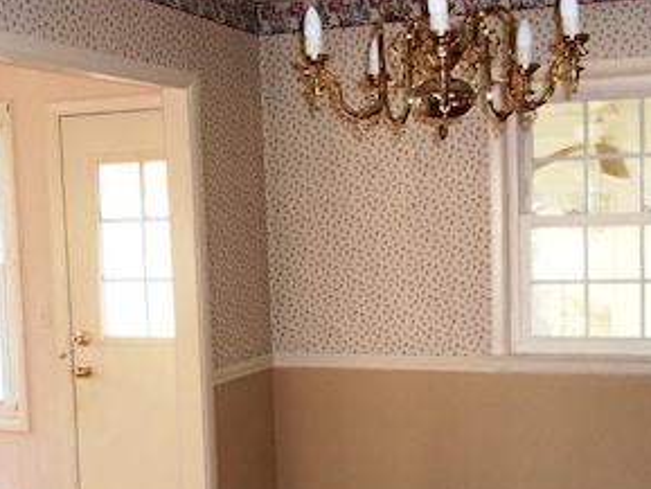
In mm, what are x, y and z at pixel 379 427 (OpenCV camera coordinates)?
(241, 810, 4767)

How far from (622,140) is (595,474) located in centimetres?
137

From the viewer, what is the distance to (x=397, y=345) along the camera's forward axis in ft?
15.5

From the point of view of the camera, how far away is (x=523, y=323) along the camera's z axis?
15.0 feet

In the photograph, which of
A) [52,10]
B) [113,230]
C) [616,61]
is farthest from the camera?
[113,230]

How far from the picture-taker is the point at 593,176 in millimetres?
4492

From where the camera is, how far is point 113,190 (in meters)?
5.19

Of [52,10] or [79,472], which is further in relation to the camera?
[79,472]

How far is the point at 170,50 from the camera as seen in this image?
4238 millimetres

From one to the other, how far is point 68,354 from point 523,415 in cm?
223

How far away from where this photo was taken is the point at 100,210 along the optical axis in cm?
521

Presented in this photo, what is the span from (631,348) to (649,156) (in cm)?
78

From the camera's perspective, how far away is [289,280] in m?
4.93

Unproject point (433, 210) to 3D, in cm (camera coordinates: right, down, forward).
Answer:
(46, -14, 465)

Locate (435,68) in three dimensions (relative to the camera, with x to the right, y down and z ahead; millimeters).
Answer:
(214, -336, 2128)

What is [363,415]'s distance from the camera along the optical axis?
480 centimetres

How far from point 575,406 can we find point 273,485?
1425mm

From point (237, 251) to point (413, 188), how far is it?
2.63 feet

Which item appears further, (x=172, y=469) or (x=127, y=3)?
(x=172, y=469)

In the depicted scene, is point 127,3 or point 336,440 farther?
point 336,440

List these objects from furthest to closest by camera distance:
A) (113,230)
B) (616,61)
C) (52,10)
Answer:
(113,230)
(616,61)
(52,10)

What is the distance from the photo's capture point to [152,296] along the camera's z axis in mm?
5136

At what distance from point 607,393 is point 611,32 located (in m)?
1.44
